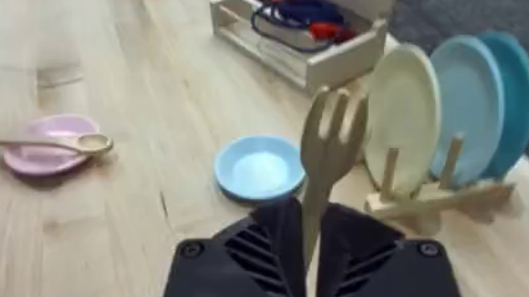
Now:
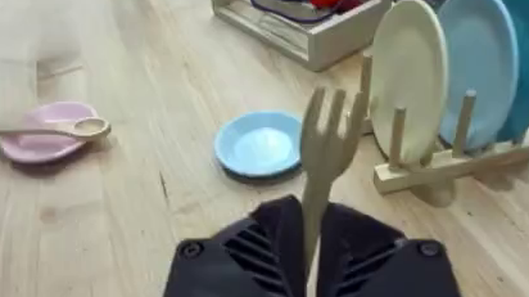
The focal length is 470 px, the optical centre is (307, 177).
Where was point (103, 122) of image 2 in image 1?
[105, 138]
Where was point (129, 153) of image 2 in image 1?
[130, 170]
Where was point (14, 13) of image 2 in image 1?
[14, 18]
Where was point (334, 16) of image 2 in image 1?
[332, 46]
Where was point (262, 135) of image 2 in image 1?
[259, 159]
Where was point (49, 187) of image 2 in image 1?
[51, 199]
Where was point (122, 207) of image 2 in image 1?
[123, 223]
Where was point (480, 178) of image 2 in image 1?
[464, 211]
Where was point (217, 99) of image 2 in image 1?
[216, 119]
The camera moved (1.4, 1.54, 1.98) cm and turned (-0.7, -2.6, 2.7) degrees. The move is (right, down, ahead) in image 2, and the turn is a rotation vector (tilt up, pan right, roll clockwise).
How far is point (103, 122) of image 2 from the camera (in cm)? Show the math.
In image 1: (105, 138)
Lens distortion: small
Without the rotation = (105, 138) rotated by (0.7, 2.6, -2.7) degrees = (128, 142)
Parallax in x = 128 - 103 = 25 px
Pixels from centre = 128 - 307 = -179 px
Depth = (focal length * move right - pixels from centre * move ahead) / parallax = (470 * 1.4 - (-179) * 1.98) / 25 = (658 - (-354.42)) / 25 = 1012.42 / 25 = 40.5 cm
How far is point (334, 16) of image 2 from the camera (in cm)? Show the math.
In image 1: (332, 46)
Lens distortion: small
Without the rotation = (332, 46) rotated by (0.7, 2.6, -2.7) degrees = (347, 38)
Parallax in y = 38 - 16 = 22 px
Pixels from centre = 38 - 177 = -139 px
Depth = (focal length * move down - pixels from centre * move ahead) / parallax = (470 * 1.54 - (-139) * 1.98) / 22 = (723.8 - (-275.22)) / 22 = 999.02 / 22 = 45.4 cm
